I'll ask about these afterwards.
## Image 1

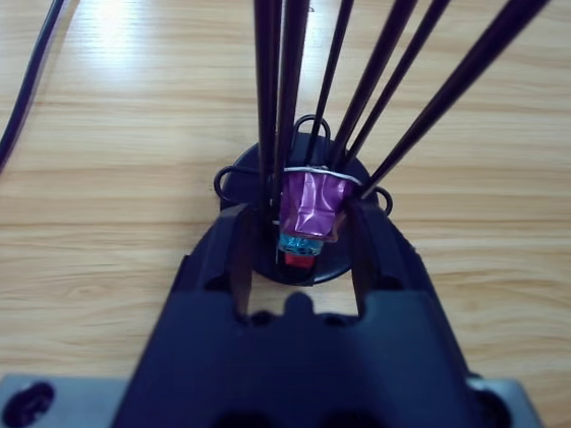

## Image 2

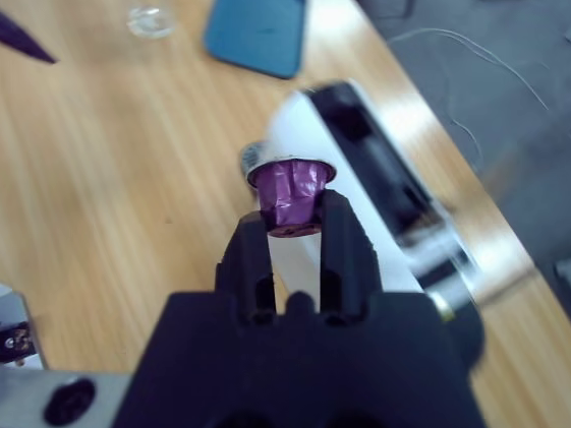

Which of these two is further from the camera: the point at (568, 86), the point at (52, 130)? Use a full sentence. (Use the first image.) Of the point at (568, 86) and the point at (52, 130), the camera is farther from the point at (568, 86).
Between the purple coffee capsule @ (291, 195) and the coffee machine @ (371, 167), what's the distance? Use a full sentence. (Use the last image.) As the crow flies, the purple coffee capsule @ (291, 195) to the coffee machine @ (371, 167) is 13.2cm.
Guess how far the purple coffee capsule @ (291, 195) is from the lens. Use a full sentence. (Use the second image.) The scene depth at the purple coffee capsule @ (291, 195) is 11.8cm.
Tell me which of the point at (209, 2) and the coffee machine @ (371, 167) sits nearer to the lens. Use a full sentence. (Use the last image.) Looking at the point at (209, 2) and the coffee machine @ (371, 167), the camera sits closer to the coffee machine @ (371, 167).
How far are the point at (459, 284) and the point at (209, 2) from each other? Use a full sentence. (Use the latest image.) As the crow flies, the point at (459, 284) to the point at (209, 2) is 61.9cm.
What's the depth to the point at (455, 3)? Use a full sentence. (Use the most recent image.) The distance between the camera and the point at (455, 3) comes out to 213.6cm.
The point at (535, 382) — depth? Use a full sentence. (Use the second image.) The camera is separated from the point at (535, 382) by 43.2cm.
